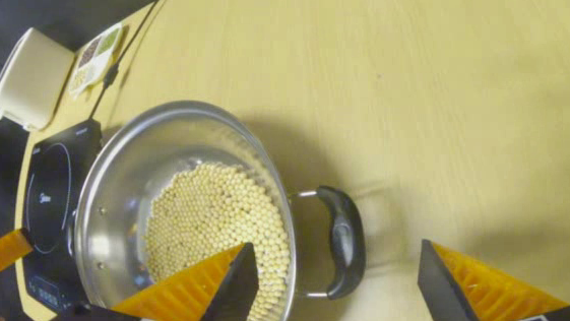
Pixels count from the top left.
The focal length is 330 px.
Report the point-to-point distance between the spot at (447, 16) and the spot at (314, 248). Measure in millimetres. about 275 millimeters
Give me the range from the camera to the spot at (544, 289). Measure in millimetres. about 164 millimeters
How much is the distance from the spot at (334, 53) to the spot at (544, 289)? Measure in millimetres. about 309 millimeters
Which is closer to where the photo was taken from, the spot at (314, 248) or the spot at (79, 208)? the spot at (314, 248)
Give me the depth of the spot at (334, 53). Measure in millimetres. about 308 millimeters
